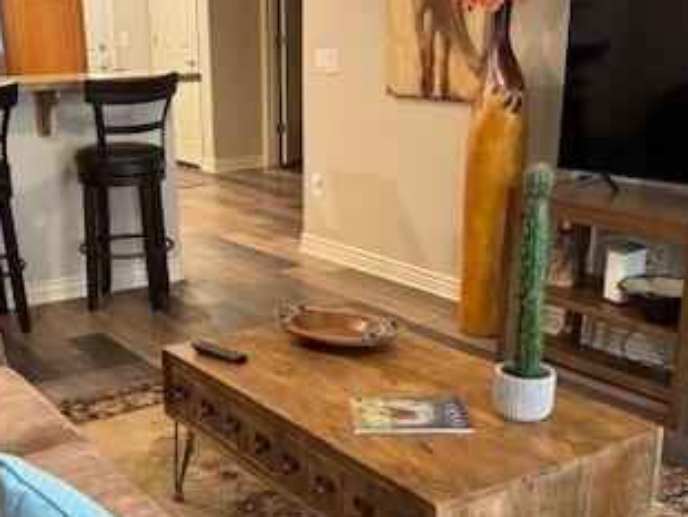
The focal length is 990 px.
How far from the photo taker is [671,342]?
3.57m

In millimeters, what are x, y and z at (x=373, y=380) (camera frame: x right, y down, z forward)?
(73, 302, 2448)

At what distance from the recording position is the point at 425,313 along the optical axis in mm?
4712

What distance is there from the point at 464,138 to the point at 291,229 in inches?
78.5

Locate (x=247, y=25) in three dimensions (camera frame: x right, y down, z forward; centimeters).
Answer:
(-83, -195, 856)

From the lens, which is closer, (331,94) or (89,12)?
(331,94)

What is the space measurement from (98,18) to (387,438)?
7.84 meters

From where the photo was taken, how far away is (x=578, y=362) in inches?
154

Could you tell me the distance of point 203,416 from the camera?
2602 millimetres

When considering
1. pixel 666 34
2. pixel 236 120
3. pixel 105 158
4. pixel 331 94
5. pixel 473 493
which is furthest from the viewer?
pixel 236 120

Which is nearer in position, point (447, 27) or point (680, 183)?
point (680, 183)

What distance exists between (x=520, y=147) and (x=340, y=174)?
1.61m

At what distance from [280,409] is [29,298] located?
9.41ft

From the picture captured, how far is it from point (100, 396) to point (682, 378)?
2024 mm

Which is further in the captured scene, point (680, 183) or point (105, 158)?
point (105, 158)

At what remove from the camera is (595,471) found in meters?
2.08

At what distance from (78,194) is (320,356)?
2.64 meters

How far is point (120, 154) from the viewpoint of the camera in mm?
4491

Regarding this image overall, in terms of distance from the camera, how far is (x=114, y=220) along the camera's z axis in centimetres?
497

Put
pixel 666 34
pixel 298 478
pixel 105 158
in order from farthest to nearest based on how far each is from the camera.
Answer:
pixel 105 158
pixel 666 34
pixel 298 478

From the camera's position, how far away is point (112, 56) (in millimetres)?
9276

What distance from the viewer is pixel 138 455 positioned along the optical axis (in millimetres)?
3087

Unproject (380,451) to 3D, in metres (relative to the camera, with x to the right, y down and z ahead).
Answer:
(0.08, 0.40, 2.06)
